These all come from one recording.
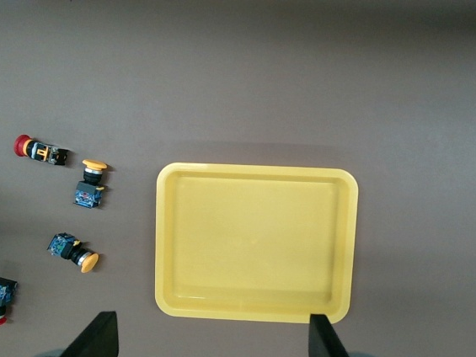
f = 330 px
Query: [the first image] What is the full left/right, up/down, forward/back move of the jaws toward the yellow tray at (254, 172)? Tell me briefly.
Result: Head 0.039 m to the right, 0.066 m up and 0.385 m forward.
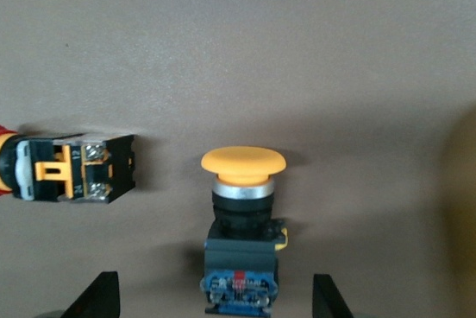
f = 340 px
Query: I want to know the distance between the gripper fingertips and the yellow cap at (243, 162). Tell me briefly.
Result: 0.062 m, roughly.
